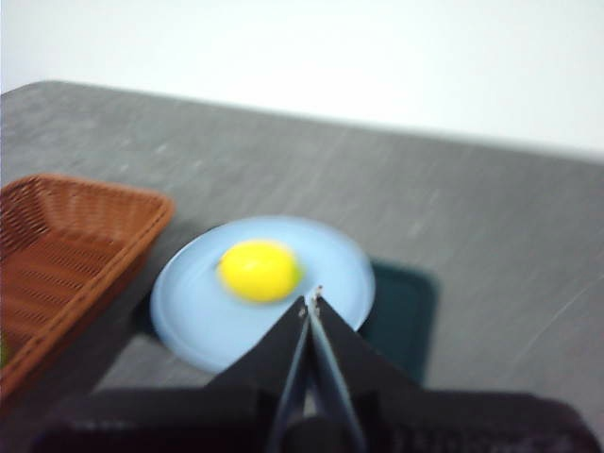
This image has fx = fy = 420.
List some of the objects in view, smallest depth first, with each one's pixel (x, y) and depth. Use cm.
1. green object: [4, 348]; 31.5 cm
2. yellow lemon: [261, 271]; 37.1 cm
3. light blue plate: [205, 325]; 37.6 cm
4. green object: [398, 326]; 38.6 cm
5. brown wicker basket: [69, 245]; 45.9 cm

